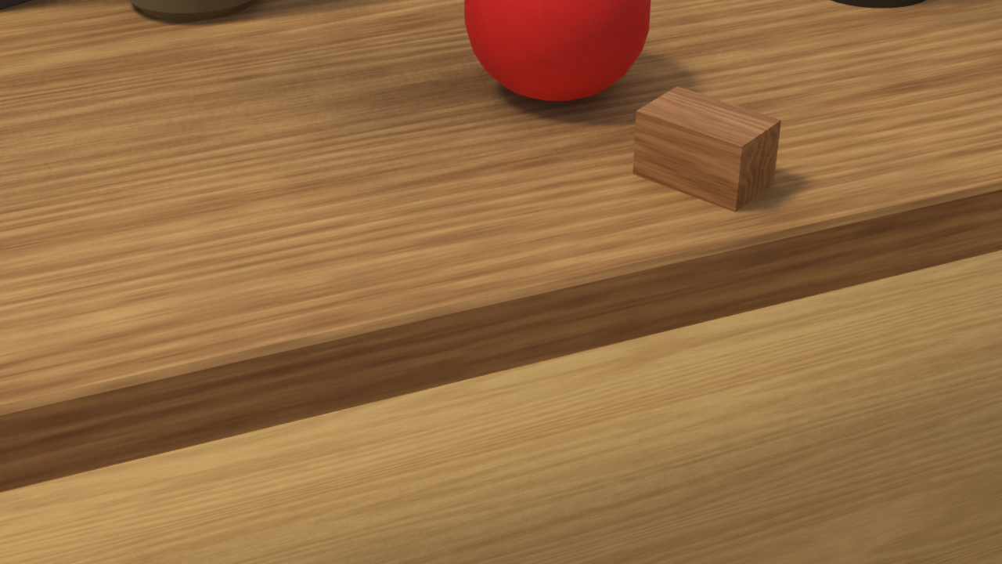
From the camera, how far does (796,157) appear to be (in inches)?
20.12

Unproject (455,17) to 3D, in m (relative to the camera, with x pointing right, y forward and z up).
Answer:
(-0.020, 0.621, 0.116)

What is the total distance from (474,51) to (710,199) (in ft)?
0.377

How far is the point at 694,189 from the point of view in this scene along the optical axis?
1.593 feet

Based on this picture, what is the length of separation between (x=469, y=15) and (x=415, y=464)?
1.052 metres

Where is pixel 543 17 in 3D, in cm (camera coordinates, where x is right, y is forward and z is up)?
(1.5, 50.8, 9.5)

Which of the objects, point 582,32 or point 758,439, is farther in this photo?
point 758,439

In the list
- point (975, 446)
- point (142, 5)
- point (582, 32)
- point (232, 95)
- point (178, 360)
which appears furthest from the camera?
point (975, 446)

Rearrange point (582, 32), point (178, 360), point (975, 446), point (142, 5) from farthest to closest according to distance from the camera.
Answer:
1. point (975, 446)
2. point (142, 5)
3. point (582, 32)
4. point (178, 360)

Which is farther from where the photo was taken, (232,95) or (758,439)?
(758,439)

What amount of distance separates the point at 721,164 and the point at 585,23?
0.255 feet

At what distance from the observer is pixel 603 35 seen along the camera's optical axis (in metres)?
0.513

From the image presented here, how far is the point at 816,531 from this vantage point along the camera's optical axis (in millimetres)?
1446

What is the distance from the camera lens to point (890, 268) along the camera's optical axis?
49.5 centimetres

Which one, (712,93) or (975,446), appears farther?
(975,446)

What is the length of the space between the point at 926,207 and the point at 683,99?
0.091 metres

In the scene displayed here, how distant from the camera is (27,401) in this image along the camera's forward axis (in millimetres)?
393

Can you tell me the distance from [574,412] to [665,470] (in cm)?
13.8

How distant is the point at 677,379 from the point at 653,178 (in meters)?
1.186

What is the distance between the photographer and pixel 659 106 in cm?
49.1

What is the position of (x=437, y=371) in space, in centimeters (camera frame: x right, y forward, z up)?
(-2.0, 44.1, -2.8)

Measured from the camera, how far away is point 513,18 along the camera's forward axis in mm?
512

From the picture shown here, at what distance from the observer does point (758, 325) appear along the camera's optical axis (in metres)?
1.755
